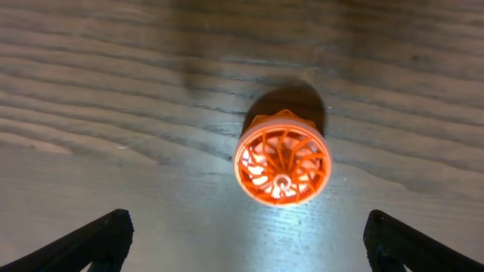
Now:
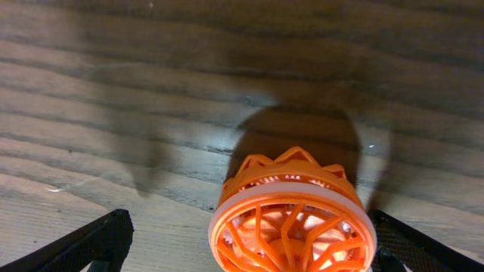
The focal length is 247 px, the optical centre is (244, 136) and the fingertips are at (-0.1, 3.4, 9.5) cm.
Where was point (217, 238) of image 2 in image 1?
[239, 158]
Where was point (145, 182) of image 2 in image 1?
[187, 138]
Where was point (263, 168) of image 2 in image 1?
[265, 118]
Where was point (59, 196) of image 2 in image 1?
[124, 152]
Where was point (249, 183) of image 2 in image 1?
[258, 124]
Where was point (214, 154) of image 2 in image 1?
[234, 116]
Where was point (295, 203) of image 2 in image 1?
[284, 129]
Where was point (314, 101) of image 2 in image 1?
[295, 80]
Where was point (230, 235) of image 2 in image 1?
[247, 155]
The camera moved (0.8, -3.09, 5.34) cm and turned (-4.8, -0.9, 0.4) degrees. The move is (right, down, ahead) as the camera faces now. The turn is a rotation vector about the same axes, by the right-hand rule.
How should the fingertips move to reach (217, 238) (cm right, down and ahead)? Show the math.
Same point in image 1: (239, 158)
Lens distortion: small
Corrected for the turn = (239, 158) rotated by (4.8, 0.9, -0.4) degrees = (243, 137)
Shift in y = 137 - 238 = -101 px
Pixels from centre = 137 - 136 = 1 px
Depth = (focal length * move down - pixels from centre * move ahead) / shift = (247 * (-3.09) - 1 * 5.34) / (-101) = (-763.23 - 5.34) / (-101) = -768.57 / (-101) = 7.6 cm
Right of the camera = (x - centre x) * depth / focal length = (217 - 244) * 7.6 / 247 = -0.8 cm
Down from the camera = (y - centre y) * depth / focal length = (238 - 136) * 7.6 / 247 = 3.1 cm
From the fingertips = (right, down, depth) - fingertips = (-0.8, 3.1, 7.6) - (-0.1, 3.4, 9.5) = (-0.7, -0.3, -1.9) cm
Between the fingers? maybe
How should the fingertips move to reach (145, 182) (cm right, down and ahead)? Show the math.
Same point in image 1: (187, 138)
Lens distortion: small
Corrected for the turn = (187, 138) rotated by (4.8, 0.9, -0.4) degrees = (191, 118)
Shift in y = 118 - 182 = -64 px
Pixels from centre = 118 - 136 = -18 px
Depth = (focal length * move down - pixels from centre * move ahead) / shift = (247 * (-3.09) - (-18) * 5.34) / (-64) = (-763.23 - (-96.12)) / (-64) = -667.11 / (-64) = 10.4 cm
Right of the camera = (x - centre x) * depth / focal length = (145 - 244) * 10.4 / 247 = -4.2 cm
Down from the camera = (y - centre y) * depth / focal length = (182 - 136) * 10.4 / 247 = 1.9 cm
From the fingertips = (right, down, depth) - fingertips = (-4.2, 1.9, 10.4) - (-0.1, 3.4, 9.5) = (-4.1, -1.5, 0.9) cm
Between the fingers? maybe
